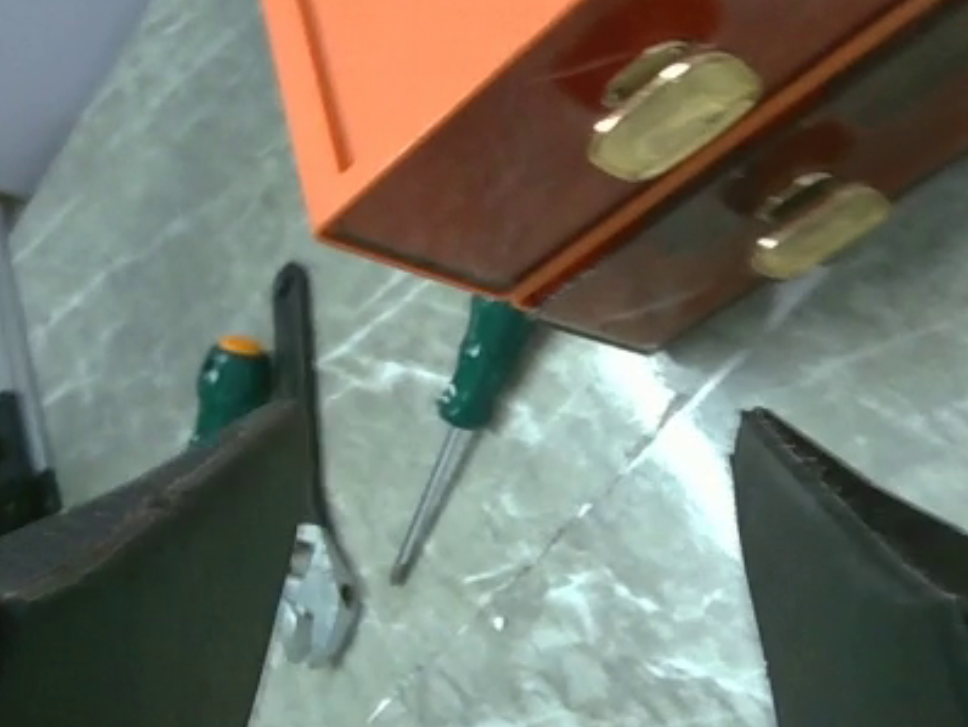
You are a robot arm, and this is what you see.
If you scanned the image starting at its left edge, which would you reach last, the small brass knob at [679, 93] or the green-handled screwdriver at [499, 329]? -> The small brass knob.
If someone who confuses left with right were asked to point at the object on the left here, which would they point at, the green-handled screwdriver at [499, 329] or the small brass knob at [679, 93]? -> The small brass knob.
